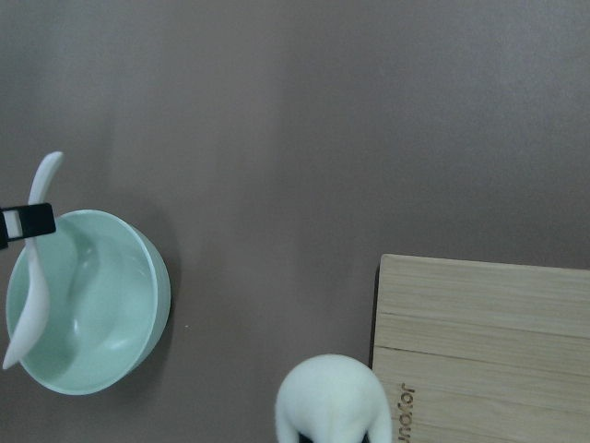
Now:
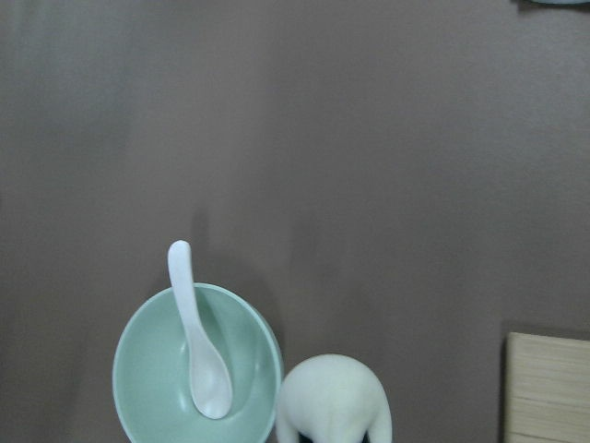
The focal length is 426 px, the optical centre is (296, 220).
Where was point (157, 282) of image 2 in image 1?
hidden
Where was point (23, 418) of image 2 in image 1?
out of view
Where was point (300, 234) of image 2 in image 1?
[196, 169]
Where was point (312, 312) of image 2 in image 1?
[205, 242]
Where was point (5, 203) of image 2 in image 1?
out of view
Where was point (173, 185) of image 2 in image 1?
[82, 126]
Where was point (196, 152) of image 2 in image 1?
[105, 95]
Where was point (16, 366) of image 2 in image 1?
out of view
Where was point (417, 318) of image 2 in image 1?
[298, 244]
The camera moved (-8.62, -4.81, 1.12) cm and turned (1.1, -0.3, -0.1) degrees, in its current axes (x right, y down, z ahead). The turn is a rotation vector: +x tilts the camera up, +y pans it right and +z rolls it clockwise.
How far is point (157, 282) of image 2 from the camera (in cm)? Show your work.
In image 1: hidden, so can't triangulate
Depth by eye ≈ 38.0 cm
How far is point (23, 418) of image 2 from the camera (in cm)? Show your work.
In image 1: out of view, so can't triangulate
Depth by eye ≈ 39.1 cm
